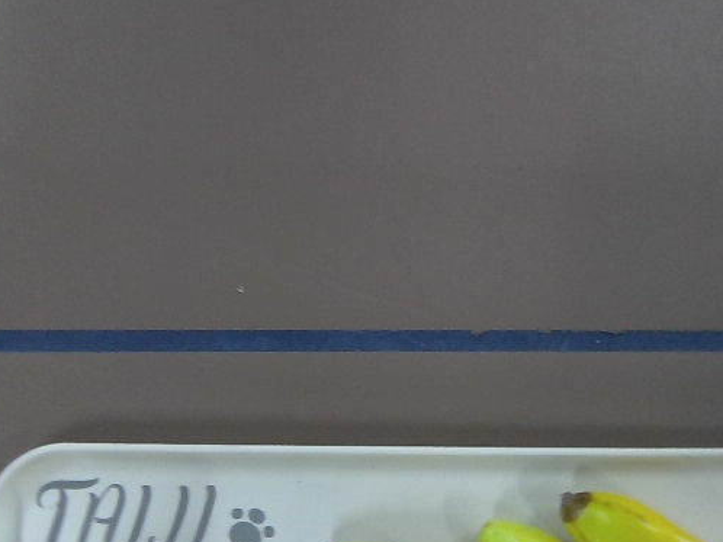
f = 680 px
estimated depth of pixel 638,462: 29 cm
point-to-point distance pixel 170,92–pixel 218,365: 13 cm
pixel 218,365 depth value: 30 cm
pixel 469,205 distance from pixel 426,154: 3 cm
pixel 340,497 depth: 29 cm
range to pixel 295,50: 32 cm
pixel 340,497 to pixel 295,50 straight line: 20 cm
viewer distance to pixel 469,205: 31 cm
